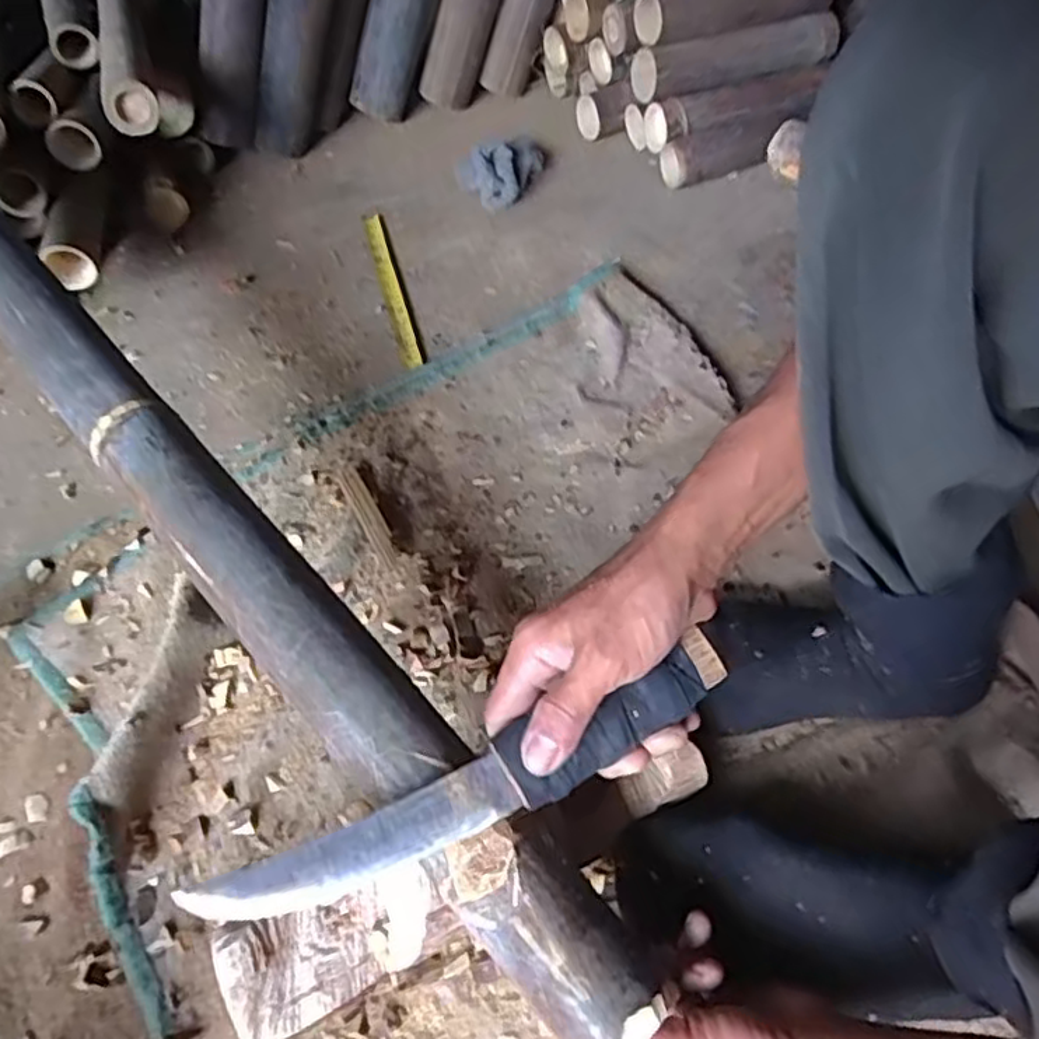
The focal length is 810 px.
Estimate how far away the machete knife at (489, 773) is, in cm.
41.8
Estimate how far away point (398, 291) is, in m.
0.920
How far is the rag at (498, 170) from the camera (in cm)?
100.5
